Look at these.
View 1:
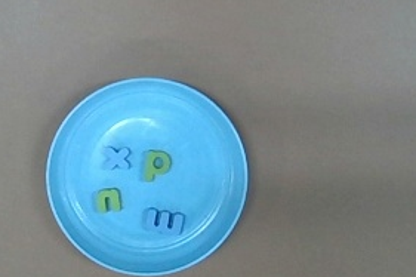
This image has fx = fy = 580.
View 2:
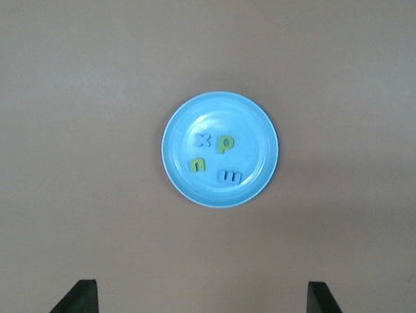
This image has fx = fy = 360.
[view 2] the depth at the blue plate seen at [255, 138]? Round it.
The z-distance from the camera to the blue plate seen at [255, 138] is 63 centimeters.
